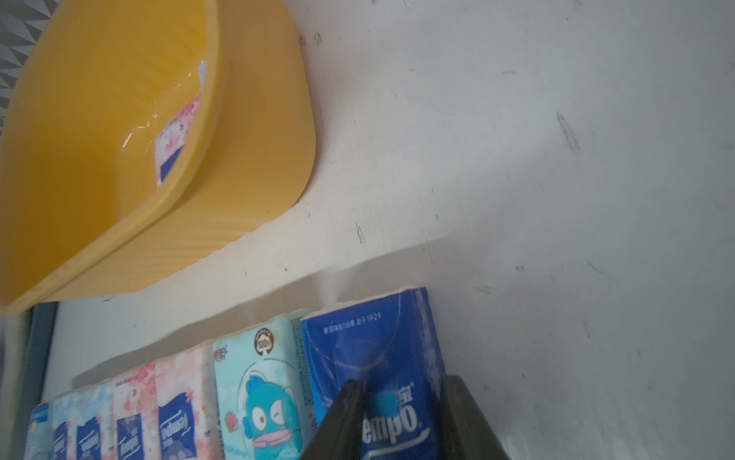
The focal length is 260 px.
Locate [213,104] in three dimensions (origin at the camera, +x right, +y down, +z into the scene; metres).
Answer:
(-0.053, -0.040, 0.084)

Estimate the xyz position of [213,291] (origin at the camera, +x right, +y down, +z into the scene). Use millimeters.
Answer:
(-109, 34, 172)

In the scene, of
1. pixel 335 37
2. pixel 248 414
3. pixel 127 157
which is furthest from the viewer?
pixel 127 157

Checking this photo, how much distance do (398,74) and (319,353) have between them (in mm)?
125

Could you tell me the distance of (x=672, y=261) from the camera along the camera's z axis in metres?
0.082

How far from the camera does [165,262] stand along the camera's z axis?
15.5 centimetres

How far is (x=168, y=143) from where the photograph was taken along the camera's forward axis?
14.8 centimetres

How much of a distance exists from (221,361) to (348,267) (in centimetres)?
7.3

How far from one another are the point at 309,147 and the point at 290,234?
0.153 ft

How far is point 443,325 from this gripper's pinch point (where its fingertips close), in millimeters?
32

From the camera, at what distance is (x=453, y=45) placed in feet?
0.391

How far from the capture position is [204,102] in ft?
0.277

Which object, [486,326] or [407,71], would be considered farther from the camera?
[407,71]

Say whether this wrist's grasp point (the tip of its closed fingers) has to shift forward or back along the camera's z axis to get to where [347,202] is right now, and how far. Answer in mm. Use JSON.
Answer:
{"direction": "forward", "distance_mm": 40}

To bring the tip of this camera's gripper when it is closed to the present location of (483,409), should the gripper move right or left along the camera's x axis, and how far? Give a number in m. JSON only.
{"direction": "right", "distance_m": 0.036}

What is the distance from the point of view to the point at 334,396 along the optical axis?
8.6cm

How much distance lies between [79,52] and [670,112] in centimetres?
32.2

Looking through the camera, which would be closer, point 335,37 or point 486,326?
point 486,326

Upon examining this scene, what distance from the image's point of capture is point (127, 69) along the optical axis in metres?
0.189

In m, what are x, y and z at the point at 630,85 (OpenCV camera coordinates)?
(0.090, -0.050, 0.091)

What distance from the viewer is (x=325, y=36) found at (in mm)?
151

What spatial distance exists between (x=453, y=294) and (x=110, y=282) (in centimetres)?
20.4

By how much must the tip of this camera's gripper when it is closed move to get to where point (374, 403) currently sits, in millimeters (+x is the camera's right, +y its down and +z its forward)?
(-6, -2, -13)

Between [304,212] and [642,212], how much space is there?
14.3cm

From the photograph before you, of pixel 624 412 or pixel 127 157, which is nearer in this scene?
pixel 624 412

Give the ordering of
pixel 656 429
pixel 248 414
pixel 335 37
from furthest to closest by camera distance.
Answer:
pixel 335 37 → pixel 248 414 → pixel 656 429

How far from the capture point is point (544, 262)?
0.316 ft
